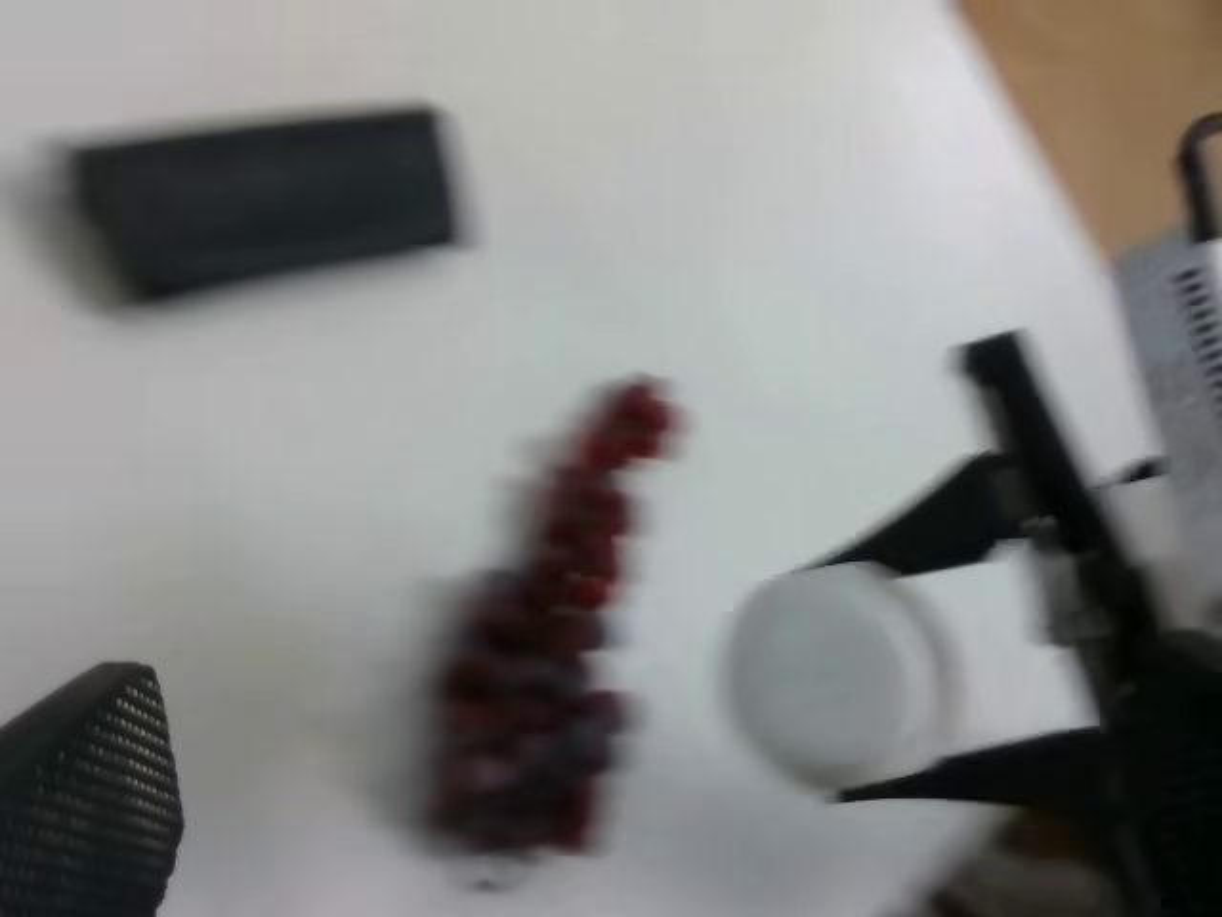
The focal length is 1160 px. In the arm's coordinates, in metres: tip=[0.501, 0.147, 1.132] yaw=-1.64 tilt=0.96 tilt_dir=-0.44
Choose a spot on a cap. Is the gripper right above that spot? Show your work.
Cap: pixel (835, 673)
Where the gripper would land: below the picture
Offset right in the picture ≈ 0.085 m
Offset up in the picture ≈ 0.035 m
Picture right, in the arm's axes = (cos(yaw), sin(yaw)) = (cos(-1.64), sin(-1.64)) = (-0.069, -0.998)
Picture up, in the arm's axes = (-sin(yaw), cos(yaw)) = (0.998, -0.069)
Move = offset right × picture right + offset up × picture up = 0.085 × (-0.069, -0.998) + 0.035 × (0.998, -0.069) = (0.029, -0.087) m
Goal = tip + move = (0.501, 0.147) + (0.029, -0.087) = (0.530, 0.060) m
Length of the move = √(0.029² + (-0.087)²) = 0.092 m
Lined up (within 0.02 m)? 0.092 ≥ 0.02, so no
